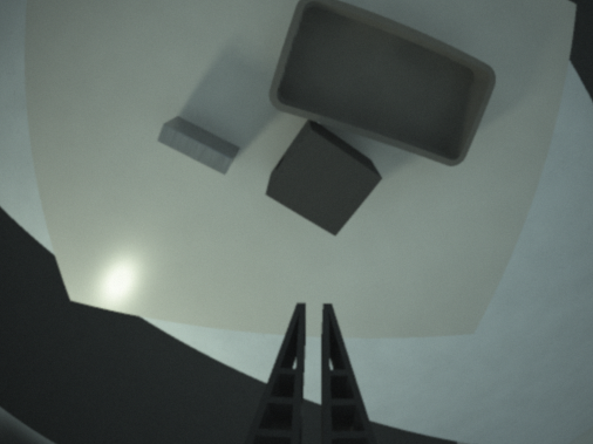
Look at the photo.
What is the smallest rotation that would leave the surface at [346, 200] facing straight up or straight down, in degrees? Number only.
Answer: 0
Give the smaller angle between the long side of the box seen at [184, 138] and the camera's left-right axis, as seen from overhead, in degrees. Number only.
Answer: 28
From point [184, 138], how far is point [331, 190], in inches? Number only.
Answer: 5
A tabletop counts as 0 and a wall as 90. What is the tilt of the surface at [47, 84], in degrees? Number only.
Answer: 0
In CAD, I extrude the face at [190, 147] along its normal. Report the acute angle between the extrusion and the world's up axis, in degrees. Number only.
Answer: 1
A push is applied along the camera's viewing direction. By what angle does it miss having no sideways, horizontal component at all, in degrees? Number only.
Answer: 29
